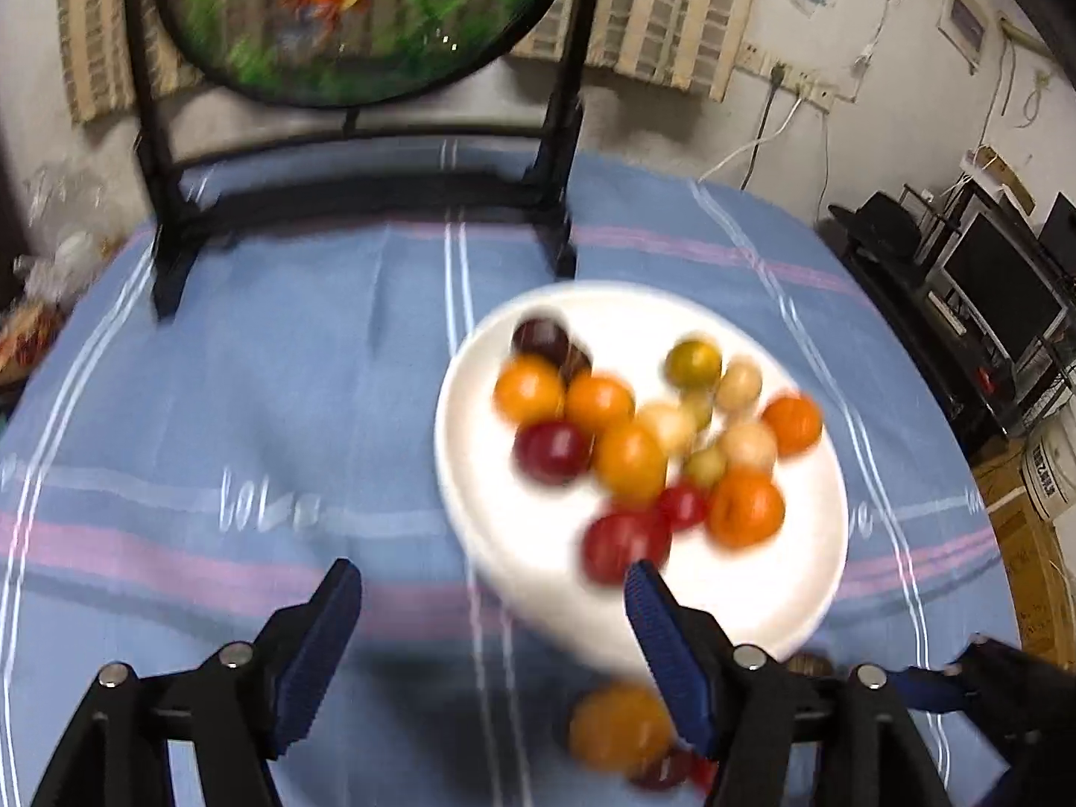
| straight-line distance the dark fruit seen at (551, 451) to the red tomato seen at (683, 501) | 7.2 centimetres |
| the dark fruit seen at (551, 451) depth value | 20.9 centimetres |
